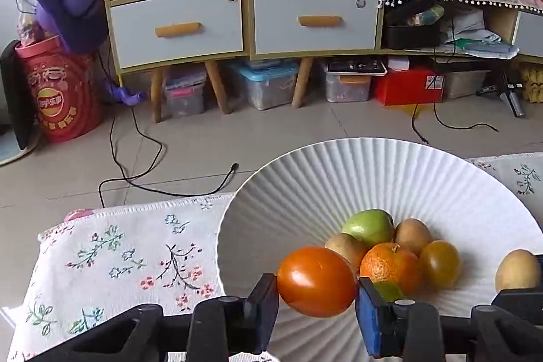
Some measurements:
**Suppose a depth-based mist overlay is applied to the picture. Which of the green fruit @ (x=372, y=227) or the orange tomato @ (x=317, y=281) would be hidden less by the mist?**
the orange tomato

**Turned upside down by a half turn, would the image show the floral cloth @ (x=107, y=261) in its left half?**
no

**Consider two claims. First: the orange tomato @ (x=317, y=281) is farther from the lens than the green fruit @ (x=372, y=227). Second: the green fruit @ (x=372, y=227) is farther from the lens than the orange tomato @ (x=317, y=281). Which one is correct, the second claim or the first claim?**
the second claim

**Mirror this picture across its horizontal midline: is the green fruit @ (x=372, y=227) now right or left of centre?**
right

